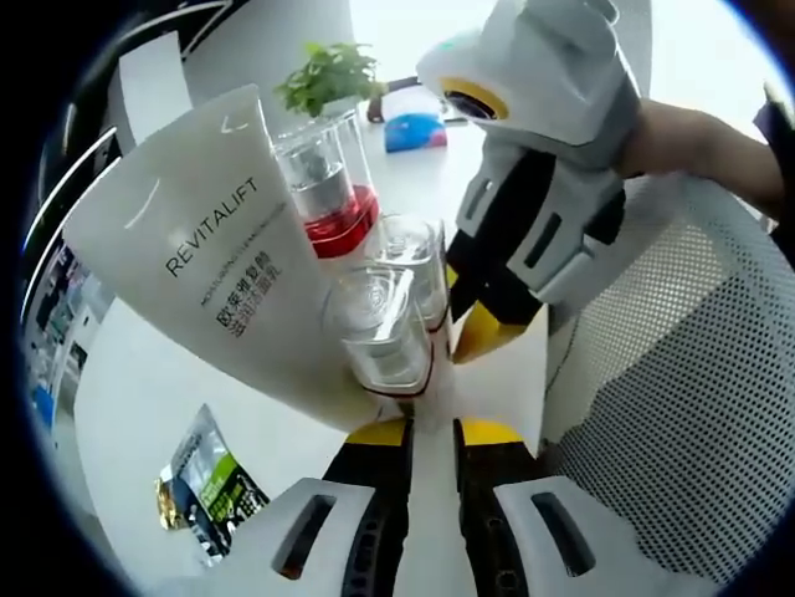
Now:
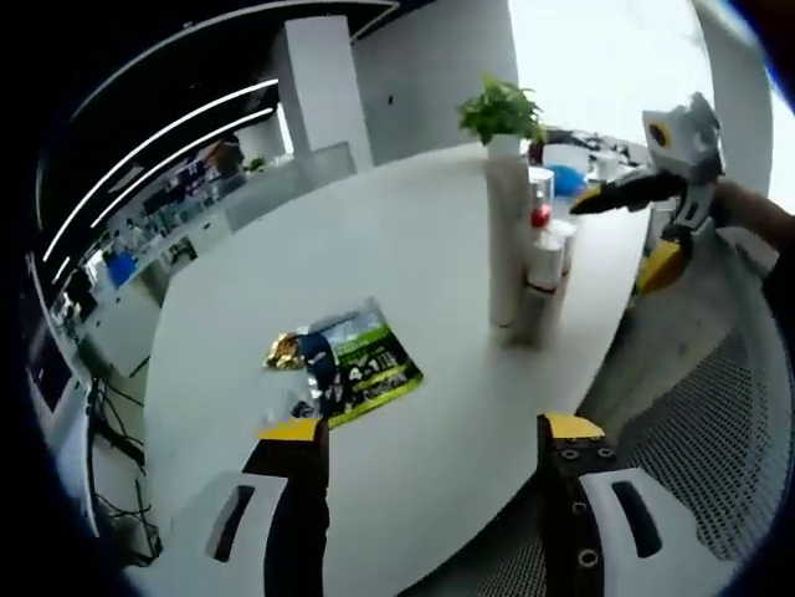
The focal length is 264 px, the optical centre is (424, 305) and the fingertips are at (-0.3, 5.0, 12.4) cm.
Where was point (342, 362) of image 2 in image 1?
[213, 516]
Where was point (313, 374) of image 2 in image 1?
[203, 532]
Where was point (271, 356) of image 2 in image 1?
[163, 513]
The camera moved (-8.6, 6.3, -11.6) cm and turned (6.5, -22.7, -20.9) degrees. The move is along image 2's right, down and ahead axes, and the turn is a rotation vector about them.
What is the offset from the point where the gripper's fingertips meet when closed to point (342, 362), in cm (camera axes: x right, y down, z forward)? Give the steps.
In image 1: (213, 516)
Lens distortion: too large to triangulate
Depth ≈ 28.1 cm
Right of the camera ≈ -9.2 cm
Down from the camera ≈ 6.4 cm
From the fingertips = (right, down, depth) - fingertips = (-9.2, 6.4, 28.1) - (-0.3, 5.0, 12.4) = (-8.9, 1.4, 15.7) cm
If I closed now, would that point be between the fingertips? no
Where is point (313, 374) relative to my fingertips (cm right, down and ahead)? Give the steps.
In image 1: (203, 532)
Lens distortion: too large to triangulate
Depth ≈ 27.4 cm
Right of the camera ≈ -12.6 cm
Down from the camera ≈ 7.8 cm
From the fingertips = (right, down, depth) - fingertips = (-12.6, 7.8, 27.4) - (-0.3, 5.0, 12.4) = (-12.3, 2.8, 15.0) cm
If I closed now, would that point be between the fingertips? no
